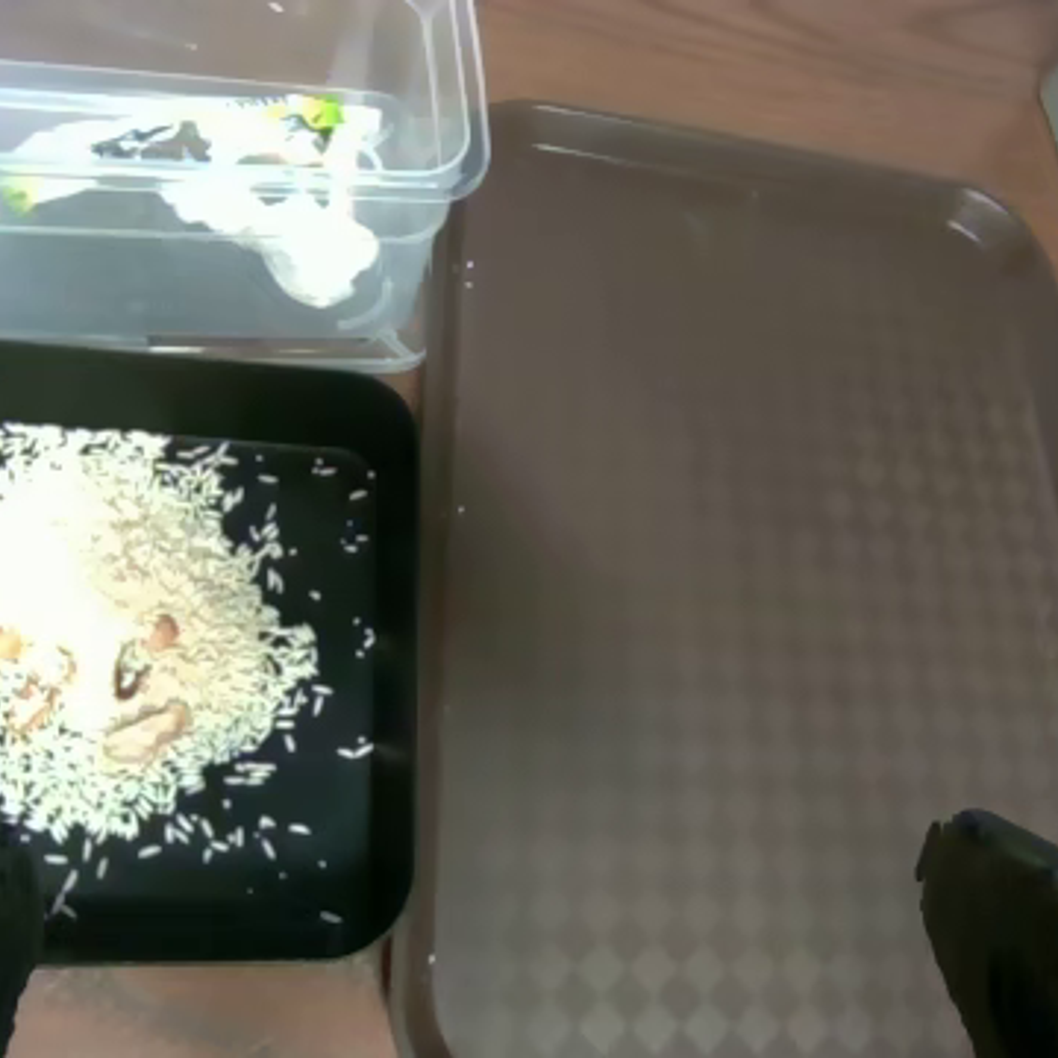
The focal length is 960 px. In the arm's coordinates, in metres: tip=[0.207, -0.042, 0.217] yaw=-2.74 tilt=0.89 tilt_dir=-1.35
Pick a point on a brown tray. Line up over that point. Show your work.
Brown tray: pixel (783, 645)
Where the gripper would land: (313, 919)
Error right in the image ~ 0.170 m
Error up in the image ~ 0.099 m
Image right, in the arm's axes = (cos(yaw), sin(yaw)) = (cos(-2.74), sin(-2.74)) = (-0.920, -0.391)
Image up, in the arm's axes = (-sin(yaw), cos(yaw)) = (0.391, -0.920)
Move = error right * image right + error up * image up = 0.170 * (-0.920, -0.391) + 0.099 * (0.391, -0.920) = (-0.118, -0.158) m
Goal = tip + move = (0.207, -0.042) + (-0.118, -0.158) = (0.089, -0.200) m
Distance to move = sqrt((-0.118)**2 + (-0.158)**2) = 0.197 m
Lined up to begin with (within 0.02 m)? 0.197 >= 0.02, so no
